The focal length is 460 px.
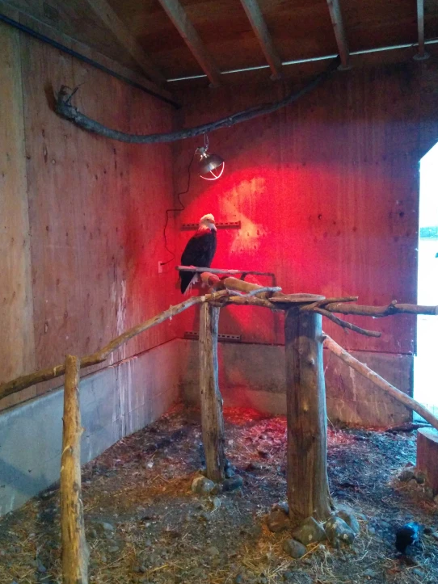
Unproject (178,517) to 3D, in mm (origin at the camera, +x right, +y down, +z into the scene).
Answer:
(-235, 1322, 2710)

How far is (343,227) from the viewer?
413 centimetres

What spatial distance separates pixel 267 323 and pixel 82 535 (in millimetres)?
3019

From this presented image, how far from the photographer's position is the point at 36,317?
9.95ft

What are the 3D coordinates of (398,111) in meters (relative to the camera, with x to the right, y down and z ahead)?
(1.51, -1.52, 3.89)

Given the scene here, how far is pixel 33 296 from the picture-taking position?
300cm

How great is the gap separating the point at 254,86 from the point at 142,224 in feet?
5.48

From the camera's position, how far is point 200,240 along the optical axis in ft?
13.4

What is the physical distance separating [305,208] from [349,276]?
0.74 meters

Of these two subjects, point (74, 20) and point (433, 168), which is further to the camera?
point (433, 168)

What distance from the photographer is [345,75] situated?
402 centimetres

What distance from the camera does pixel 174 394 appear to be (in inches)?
188

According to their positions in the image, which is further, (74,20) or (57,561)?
(74,20)

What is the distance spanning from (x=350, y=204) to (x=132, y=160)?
1.96 m

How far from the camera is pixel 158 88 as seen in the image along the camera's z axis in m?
4.41

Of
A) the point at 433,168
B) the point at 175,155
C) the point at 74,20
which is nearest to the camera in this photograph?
the point at 74,20

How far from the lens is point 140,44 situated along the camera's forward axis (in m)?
3.93

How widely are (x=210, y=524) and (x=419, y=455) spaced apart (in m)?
1.45

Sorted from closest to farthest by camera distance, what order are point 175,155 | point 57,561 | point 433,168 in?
1. point 57,561
2. point 433,168
3. point 175,155

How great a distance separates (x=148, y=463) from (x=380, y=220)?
275 centimetres

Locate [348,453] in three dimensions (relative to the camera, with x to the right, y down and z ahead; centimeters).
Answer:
(99, 123, 354)

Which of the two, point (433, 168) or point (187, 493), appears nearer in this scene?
point (187, 493)

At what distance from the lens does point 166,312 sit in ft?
8.69
